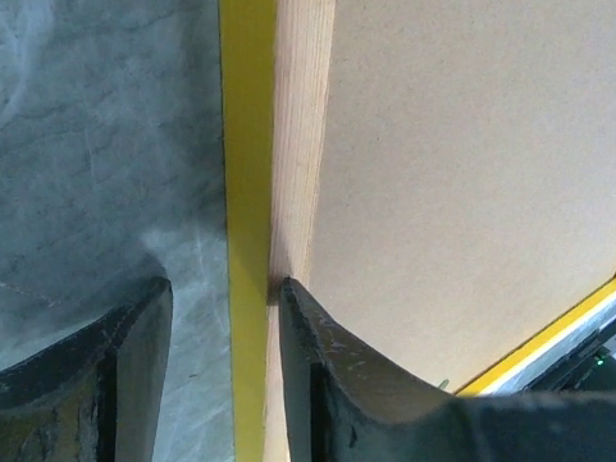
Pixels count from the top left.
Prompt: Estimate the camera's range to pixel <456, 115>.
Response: 18.2 cm

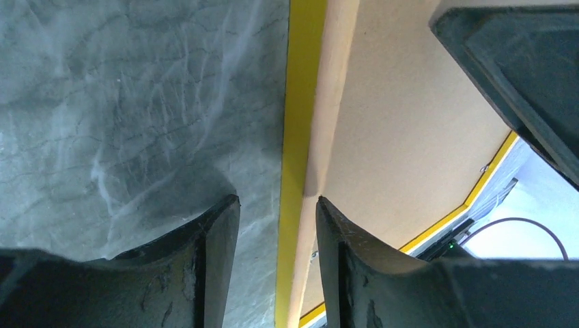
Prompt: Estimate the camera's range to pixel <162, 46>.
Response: 9.0 cm

